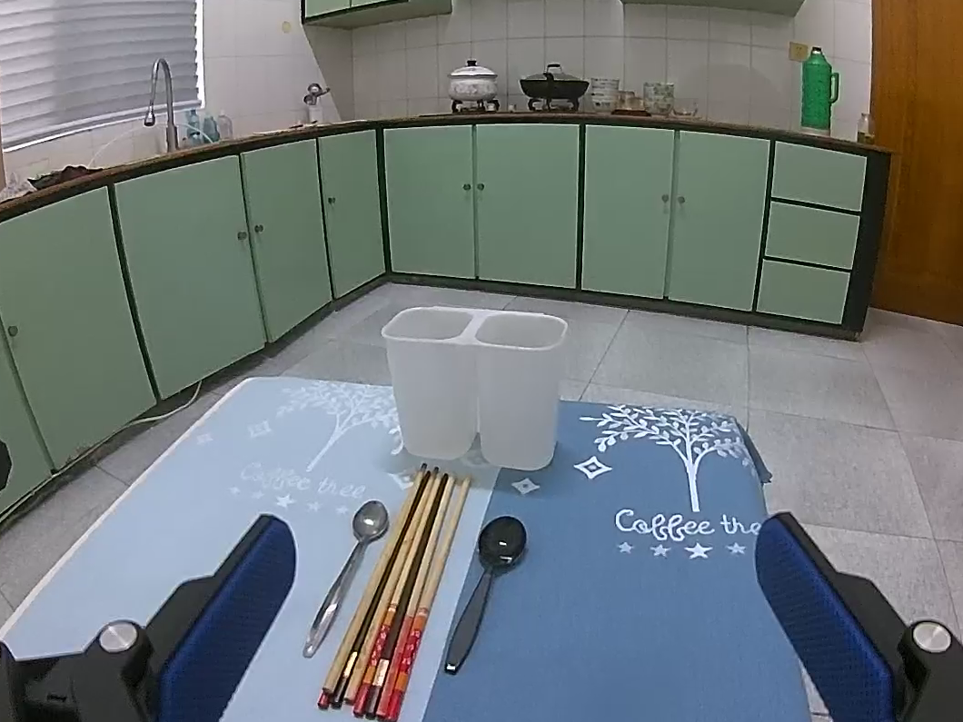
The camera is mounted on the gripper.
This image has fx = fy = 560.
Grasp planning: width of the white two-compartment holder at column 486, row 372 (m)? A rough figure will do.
0.14

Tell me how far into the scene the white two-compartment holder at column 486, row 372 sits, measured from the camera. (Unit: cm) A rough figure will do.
45

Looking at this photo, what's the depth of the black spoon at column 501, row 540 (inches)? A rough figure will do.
16

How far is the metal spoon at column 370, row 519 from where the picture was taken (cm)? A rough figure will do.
42

